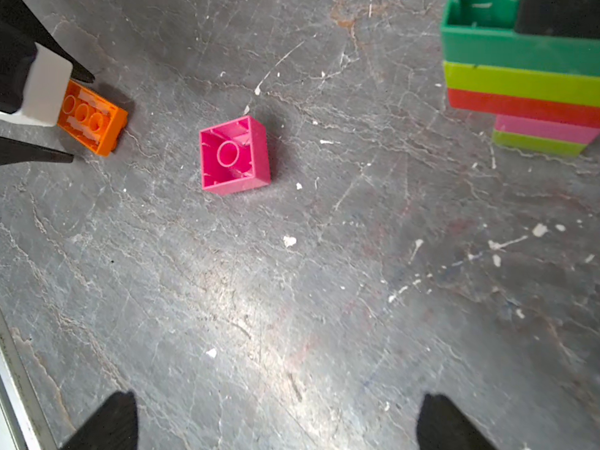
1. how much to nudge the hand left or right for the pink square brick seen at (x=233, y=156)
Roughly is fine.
3 cm left or so.
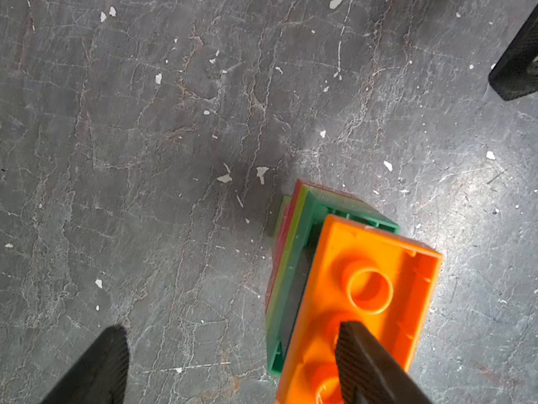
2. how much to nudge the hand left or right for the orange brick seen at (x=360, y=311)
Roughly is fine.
4 cm right or so.
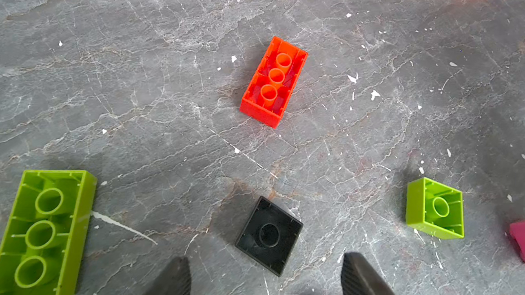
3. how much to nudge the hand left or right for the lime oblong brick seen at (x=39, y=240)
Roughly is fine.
12 cm left or so.
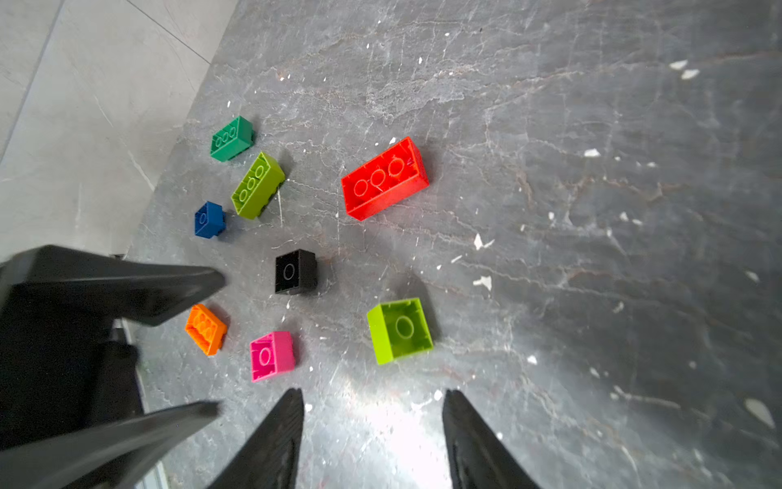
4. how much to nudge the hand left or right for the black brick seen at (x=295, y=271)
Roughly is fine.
7 cm left or so.
